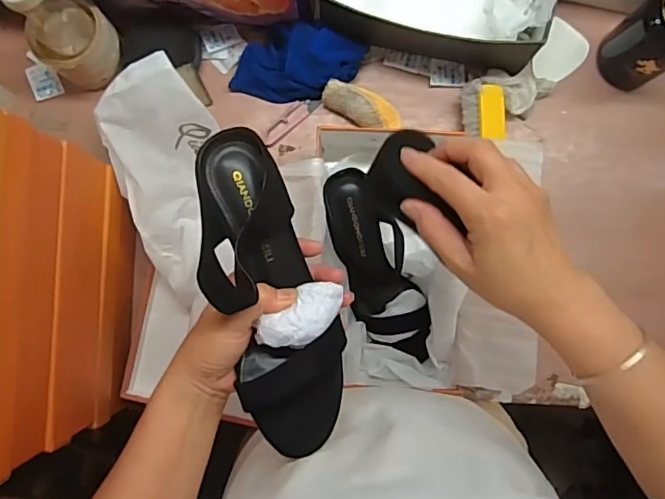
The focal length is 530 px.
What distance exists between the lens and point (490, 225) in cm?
33.5

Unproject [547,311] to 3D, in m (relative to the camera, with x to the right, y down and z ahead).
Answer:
(0.140, 0.040, 0.346)

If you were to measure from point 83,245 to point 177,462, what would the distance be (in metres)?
0.258

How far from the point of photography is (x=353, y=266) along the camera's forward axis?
61.7 centimetres

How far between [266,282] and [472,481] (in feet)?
0.632

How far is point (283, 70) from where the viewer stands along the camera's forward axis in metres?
0.656

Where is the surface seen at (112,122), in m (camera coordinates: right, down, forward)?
(-0.234, -0.135, 0.567)

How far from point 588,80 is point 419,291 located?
0.344m

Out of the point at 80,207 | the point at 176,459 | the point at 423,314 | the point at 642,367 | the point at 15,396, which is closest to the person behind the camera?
the point at 642,367

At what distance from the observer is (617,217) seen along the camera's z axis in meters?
0.676

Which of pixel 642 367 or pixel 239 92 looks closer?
pixel 642 367

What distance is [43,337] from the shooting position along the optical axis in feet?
1.554

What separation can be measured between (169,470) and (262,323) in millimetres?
127

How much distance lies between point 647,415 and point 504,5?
445 millimetres

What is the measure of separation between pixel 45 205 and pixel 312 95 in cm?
33.2

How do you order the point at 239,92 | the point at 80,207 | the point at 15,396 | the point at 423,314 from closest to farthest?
the point at 15,396
the point at 80,207
the point at 423,314
the point at 239,92

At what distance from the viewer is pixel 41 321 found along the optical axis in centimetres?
46.6

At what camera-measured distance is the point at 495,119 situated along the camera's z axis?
0.635 meters

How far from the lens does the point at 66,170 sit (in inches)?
19.92

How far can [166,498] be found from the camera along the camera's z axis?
384 millimetres

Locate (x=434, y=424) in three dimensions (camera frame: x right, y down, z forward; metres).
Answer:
(0.082, 0.141, 0.430)

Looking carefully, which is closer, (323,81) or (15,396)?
(15,396)

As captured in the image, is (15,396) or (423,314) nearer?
(15,396)
